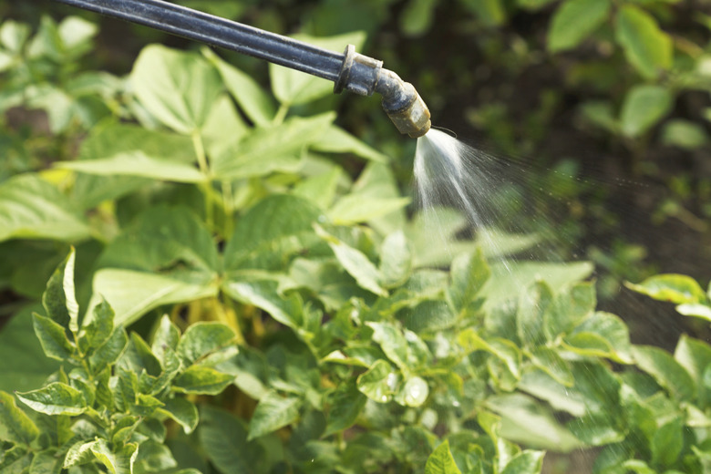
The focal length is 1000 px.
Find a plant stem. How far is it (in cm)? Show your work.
Position in the image: (206, 177)
Edges: (197, 130), (211, 228)
Apparent span = √((211 - 197)² + (228 - 130)²) = 99 px
True span ≈ 6.3 cm
Distance from the camera = focal length · true span / apparent span = 1000 · 6.3 / 99 = 63.6 cm
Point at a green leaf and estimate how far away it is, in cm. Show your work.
Position in the image: (138, 167)
Edges: (56, 163), (205, 176)
Apparent span = √((205 - 56)² + (176 - 163)²) = 150 px
True span ≈ 8.9 cm
Distance from the camera = focal length · true span / apparent span = 1000 · 8.9 / 150 = 59.3 cm
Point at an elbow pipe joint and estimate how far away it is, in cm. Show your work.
Position in the image: (388, 88)
Edges: (344, 59), (428, 127)
Apparent span = √((428 - 344)² + (127 - 59)²) = 108 px
True span ≈ 4.9 cm
Distance from the camera = focal length · true span / apparent span = 1000 · 4.9 / 108 = 45.4 cm
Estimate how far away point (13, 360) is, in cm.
57.5
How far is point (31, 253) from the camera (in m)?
0.679
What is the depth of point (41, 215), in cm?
62.7
